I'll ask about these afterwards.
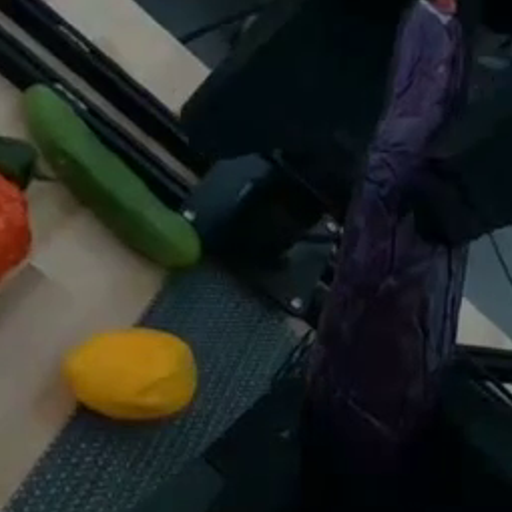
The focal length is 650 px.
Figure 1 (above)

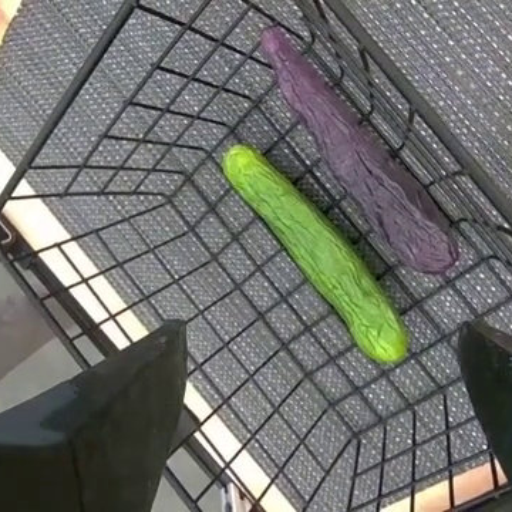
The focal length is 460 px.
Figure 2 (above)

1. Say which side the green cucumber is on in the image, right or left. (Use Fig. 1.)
Left.
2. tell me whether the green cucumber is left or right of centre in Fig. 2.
Right.
